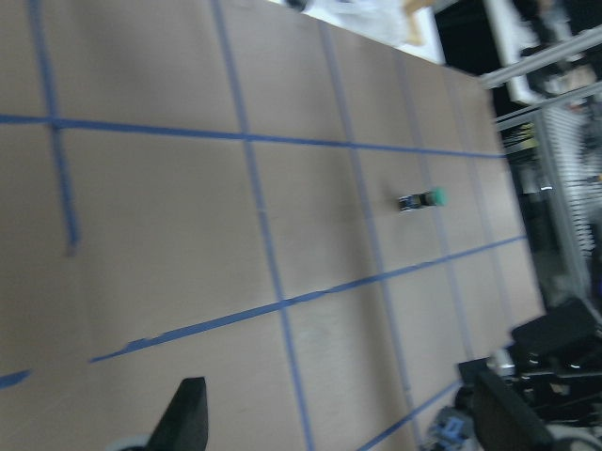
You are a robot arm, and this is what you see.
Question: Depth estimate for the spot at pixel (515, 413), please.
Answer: It's roughly 4.6 in from the lens.

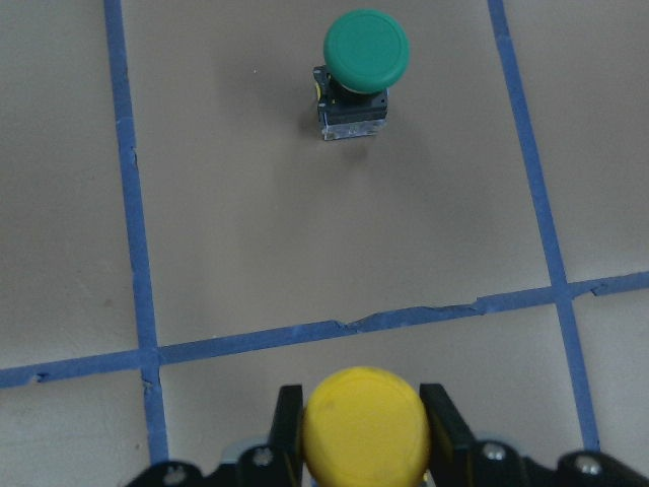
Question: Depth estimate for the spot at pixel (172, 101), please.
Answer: It's roughly 10.9 in from the lens.

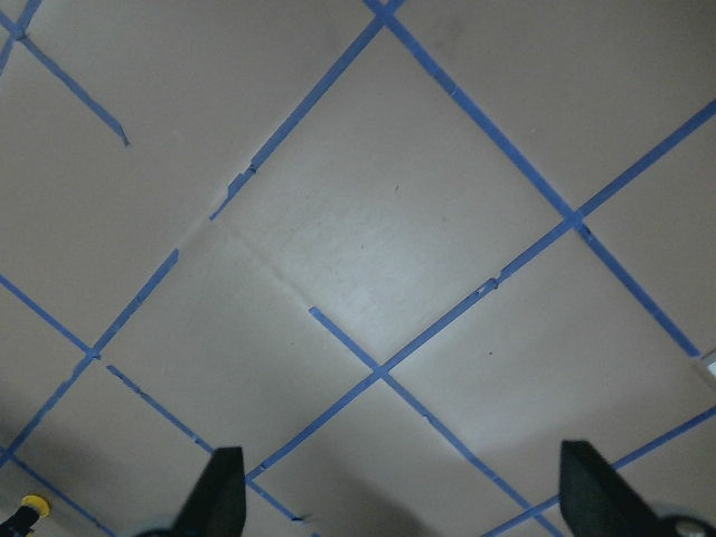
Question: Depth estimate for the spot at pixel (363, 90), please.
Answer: It's roughly 17.7 in from the lens.

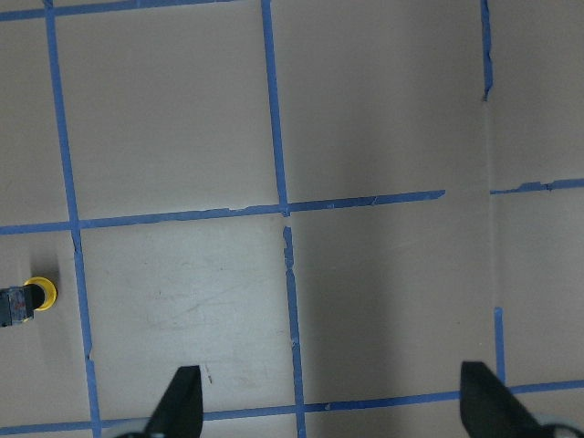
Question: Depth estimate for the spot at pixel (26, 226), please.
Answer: It's roughly 19.1 in from the lens.

